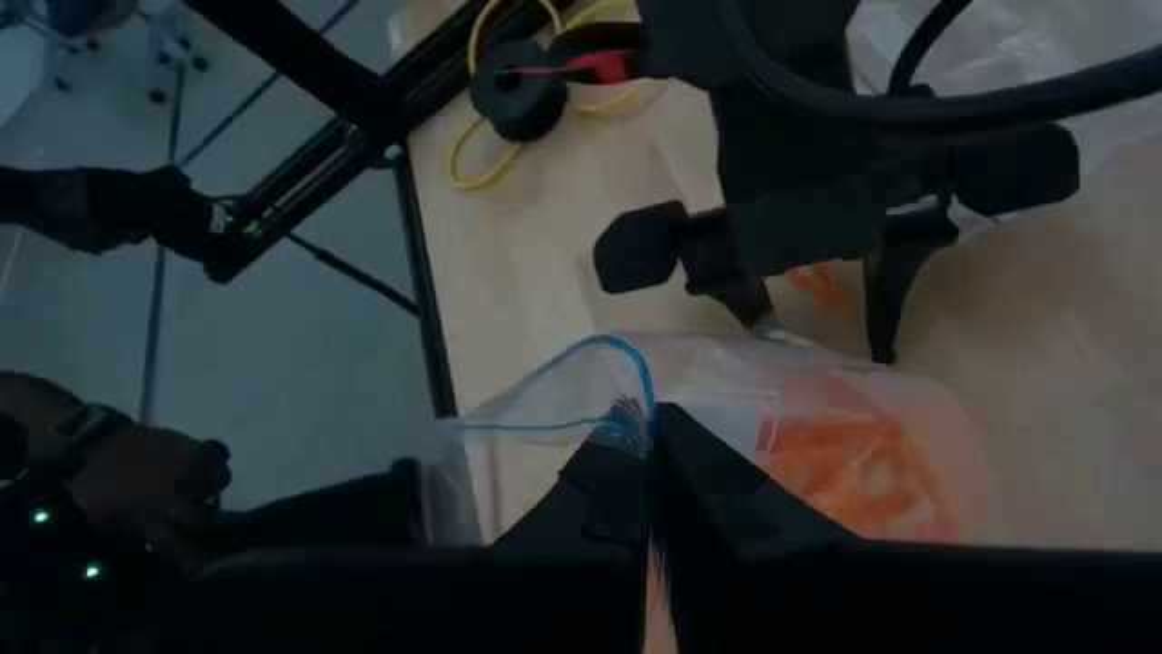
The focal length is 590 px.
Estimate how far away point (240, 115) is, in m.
2.518
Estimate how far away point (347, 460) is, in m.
1.564
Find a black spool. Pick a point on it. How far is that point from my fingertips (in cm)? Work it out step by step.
Where the fingertips would meet: pixel (639, 428), depth ≈ 10.9 cm
Black spool: pixel (518, 100), depth ≈ 43.2 cm
Ahead = object depth - fingertip depth = 43.2 - 10.9 = 32.3 cm
Right of the fingertips ≈ -5.8 cm
Down from the fingertips ≈ -18.7 cm
Total distance = √(ahead² + right² + down²) = √(32.3² + (-5.8)² + (-18.7)²) = 37.8 cm
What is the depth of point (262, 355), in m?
1.914
